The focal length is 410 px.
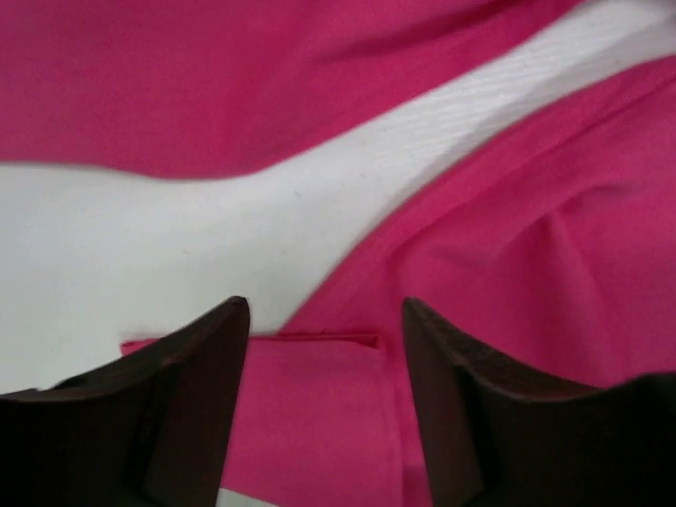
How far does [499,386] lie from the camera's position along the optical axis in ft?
0.224

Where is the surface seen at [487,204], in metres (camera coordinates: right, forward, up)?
(0.087, 0.245, 0.033)

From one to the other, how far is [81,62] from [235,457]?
0.984 feet

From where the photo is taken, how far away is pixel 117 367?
0.084 meters

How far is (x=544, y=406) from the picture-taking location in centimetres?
4.5

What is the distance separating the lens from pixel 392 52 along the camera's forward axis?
0.223 meters

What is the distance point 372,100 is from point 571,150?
116 millimetres

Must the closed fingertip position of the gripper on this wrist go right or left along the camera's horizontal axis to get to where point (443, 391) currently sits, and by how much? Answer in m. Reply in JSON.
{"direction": "right", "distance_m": 0.028}

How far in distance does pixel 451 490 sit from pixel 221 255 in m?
0.232

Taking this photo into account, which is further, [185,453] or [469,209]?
[469,209]

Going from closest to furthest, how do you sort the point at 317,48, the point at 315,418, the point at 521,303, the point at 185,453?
1. the point at 185,453
2. the point at 317,48
3. the point at 521,303
4. the point at 315,418

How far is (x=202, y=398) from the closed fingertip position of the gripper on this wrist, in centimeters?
6.1

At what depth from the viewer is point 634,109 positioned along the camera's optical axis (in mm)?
220

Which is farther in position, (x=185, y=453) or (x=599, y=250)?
(x=599, y=250)

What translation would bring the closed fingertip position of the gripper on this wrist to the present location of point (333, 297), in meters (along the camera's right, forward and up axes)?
(0.001, 0.129, -0.009)

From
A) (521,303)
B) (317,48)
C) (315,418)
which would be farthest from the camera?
(315,418)

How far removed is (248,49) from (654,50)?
0.707 ft

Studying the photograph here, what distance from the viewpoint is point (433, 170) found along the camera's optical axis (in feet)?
0.813

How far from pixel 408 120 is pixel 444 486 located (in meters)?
0.199

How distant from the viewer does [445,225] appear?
25.1 cm

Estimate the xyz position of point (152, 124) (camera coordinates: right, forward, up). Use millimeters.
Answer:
(-112, 245, 81)

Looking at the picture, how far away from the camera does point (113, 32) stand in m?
0.229

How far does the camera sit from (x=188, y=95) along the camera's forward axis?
240 mm

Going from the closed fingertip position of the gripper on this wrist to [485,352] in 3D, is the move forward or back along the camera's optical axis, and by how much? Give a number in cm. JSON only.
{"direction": "back", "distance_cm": 5.8}

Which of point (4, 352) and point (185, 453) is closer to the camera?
point (185, 453)

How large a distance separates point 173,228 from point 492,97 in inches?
8.54

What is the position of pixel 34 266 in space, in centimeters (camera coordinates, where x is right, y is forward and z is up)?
(-22.9, 30.6, -0.5)
